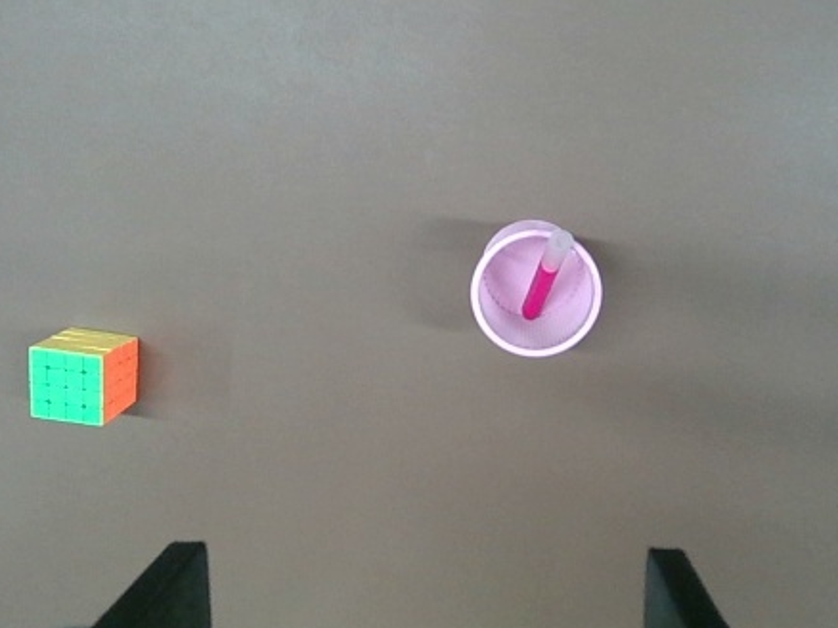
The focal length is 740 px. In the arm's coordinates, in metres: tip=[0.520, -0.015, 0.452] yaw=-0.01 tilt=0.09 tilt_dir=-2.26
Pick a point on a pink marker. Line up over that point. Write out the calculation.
Pink marker: at (559, 242)
Going straight down, the gripper lands at: (493, 304)
Offset right in the image ≈ 0.048 m
Offset up in the image ≈ 0.052 m
Image right, in the arm's axes = (cos(yaw), sin(yaw)) = (cos(-0.01), sin(-0.01)) = (1.000, -0.010)
Image up, in the arm's axes = (-sin(yaw), cos(yaw)) = (0.010, 1.000)
Move = offset right * image right + offset up * image up = 0.048 * (1.000, -0.010) + 0.052 * (0.010, 1.000) = (0.049, 0.052) m
Target = tip + move = (0.520, -0.015) + (0.049, 0.052) = (0.569, 0.037) m
Length of the move = sqrt(0.049^2 + 0.052^2) = 0.071 m
Lined up before the move (within 0.02 m)? 0.071 >= 0.02, so no
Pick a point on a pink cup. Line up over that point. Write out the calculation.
Pink cup: at (504, 270)
Going straight down, the gripper lands at: (493, 304)
Offset right in the image ≈ 0.009 m
Offset up in the image ≈ 0.024 m
Image right, in the arm's axes = (cos(yaw), sin(yaw)) = (cos(-0.01), sin(-0.01)) = (1.000, -0.010)
Image up, in the arm's axes = (-sin(yaw), cos(yaw)) = (0.010, 1.000)
Move = offset right * image right + offset up * image up = 0.009 * (1.000, -0.010) + 0.024 * (0.010, 1.000) = (0.009, 0.024) m
Target = tip + move = (0.520, -0.015) + (0.009, 0.024) = (0.529, 0.009) m
Length of the move = sqrt(0.009^2 + 0.024^2) = 0.026 m
Lined up before the move (within 0.02 m)? 0.026 >= 0.02, so no
